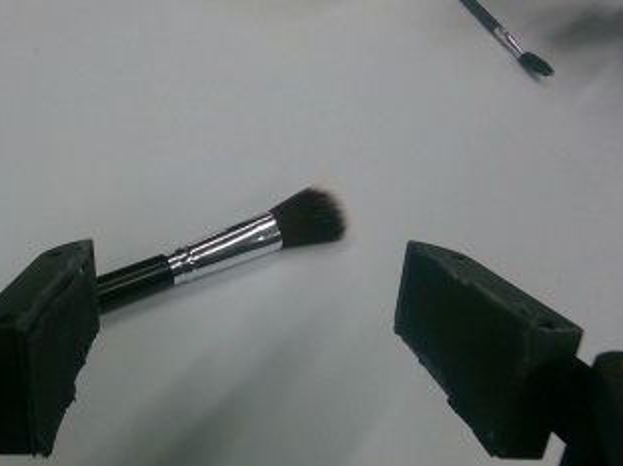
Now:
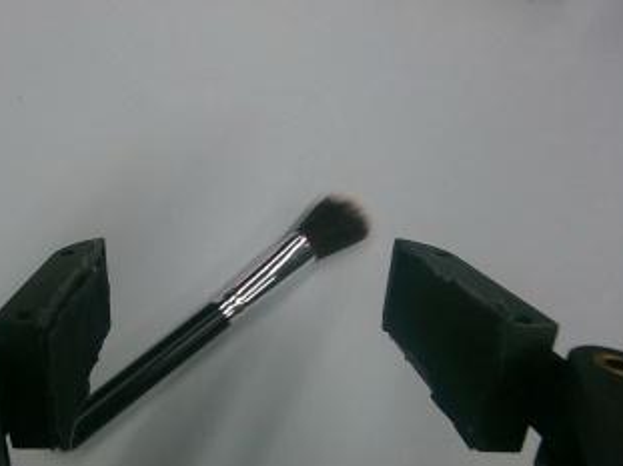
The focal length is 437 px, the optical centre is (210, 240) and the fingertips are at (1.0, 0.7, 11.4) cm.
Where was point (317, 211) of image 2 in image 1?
[293, 198]
